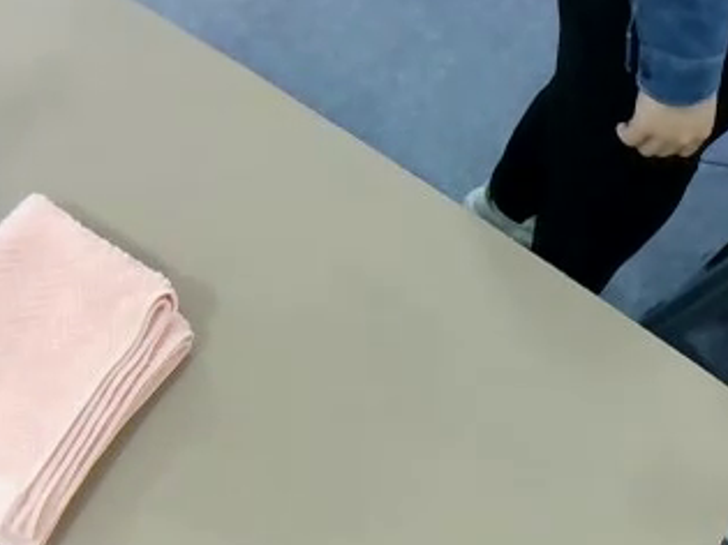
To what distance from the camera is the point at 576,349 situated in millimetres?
740

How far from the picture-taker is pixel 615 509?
68.4 centimetres

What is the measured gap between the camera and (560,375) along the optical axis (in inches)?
28.71

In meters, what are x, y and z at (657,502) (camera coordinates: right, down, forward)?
(0.258, 0.202, 0.689)

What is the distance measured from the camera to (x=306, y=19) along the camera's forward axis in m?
1.967

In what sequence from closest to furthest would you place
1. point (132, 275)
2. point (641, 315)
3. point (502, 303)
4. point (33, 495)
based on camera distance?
point (33, 495), point (132, 275), point (502, 303), point (641, 315)

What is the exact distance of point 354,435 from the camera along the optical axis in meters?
0.698

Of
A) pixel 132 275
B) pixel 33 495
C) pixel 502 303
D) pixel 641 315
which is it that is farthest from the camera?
pixel 641 315

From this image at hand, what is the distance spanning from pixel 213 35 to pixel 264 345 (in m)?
1.392

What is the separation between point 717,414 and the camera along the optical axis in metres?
0.723

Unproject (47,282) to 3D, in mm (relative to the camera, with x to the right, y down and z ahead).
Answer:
(-266, 4, 671)

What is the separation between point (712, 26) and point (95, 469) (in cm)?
64.2

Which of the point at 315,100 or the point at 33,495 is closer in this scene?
the point at 33,495

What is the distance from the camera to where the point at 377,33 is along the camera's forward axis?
1965 mm

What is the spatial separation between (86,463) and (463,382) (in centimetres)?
32.8

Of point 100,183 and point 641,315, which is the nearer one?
point 100,183

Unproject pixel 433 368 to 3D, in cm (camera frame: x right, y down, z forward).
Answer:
(6.0, 8.3, 72.5)

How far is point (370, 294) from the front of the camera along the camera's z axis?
0.748 m

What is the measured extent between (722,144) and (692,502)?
149.6 centimetres

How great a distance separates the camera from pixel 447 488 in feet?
2.246

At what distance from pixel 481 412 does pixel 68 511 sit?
367 millimetres
